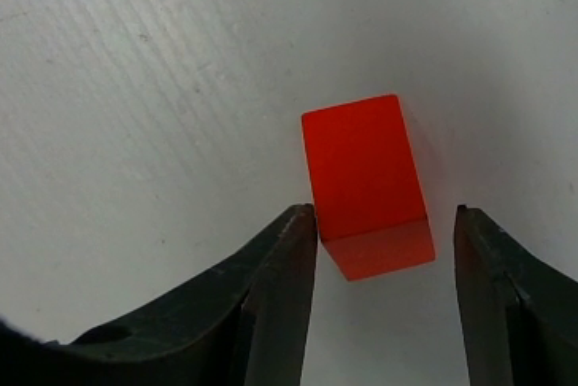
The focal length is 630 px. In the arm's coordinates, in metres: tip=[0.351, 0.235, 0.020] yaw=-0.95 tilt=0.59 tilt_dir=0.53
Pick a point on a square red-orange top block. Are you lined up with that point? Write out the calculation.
Square red-orange top block: pixel (367, 197)
Spot straight below the gripper: (382, 219)
Gap right in the picture ≈ -0.004 m
Gap up in the picture ≈ 0.009 m
Picture right, in the arm's axes = (cos(yaw), sin(yaw)) = (cos(-0.95), sin(-0.95)) = (0.582, -0.813)
Picture up, in the arm's axes = (-sin(yaw), cos(yaw)) = (0.813, 0.582)
Move = gap right * picture right + gap up * picture up = -0.004 * (0.582, -0.813) + 0.009 * (0.813, 0.582) = (0.005, 0.008) m
Target = tip + move = (0.351, 0.235) + (0.005, 0.008) = (0.356, 0.243) m
Length of the move = sqrt(0.005^2 + 0.008^2) = 0.009 m
Lined up (within 0.02 m)? 0.009 < 0.02, so yes
